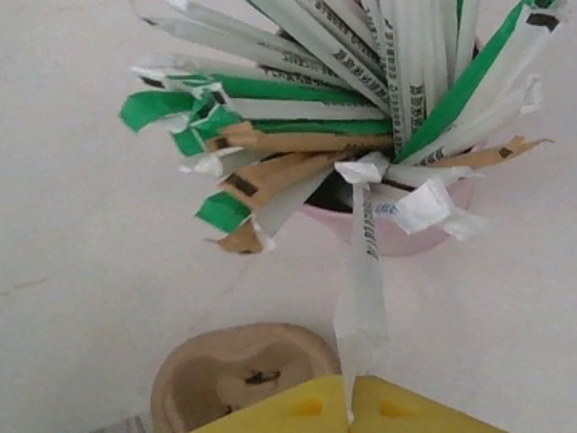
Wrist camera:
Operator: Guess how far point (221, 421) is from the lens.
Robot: Seen from the camera, point (221, 421) lies at a depth of 7.8 cm.
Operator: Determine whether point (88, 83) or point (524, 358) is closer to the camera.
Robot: Between point (88, 83) and point (524, 358), the one that comes first in depth is point (524, 358).
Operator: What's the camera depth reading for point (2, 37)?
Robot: The distance from the camera to point (2, 37) is 49.1 cm.
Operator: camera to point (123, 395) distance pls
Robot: The distance between the lens and point (123, 395) is 42.1 cm.
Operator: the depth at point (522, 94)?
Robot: In this image, the depth of point (522, 94) is roughly 18.6 cm.
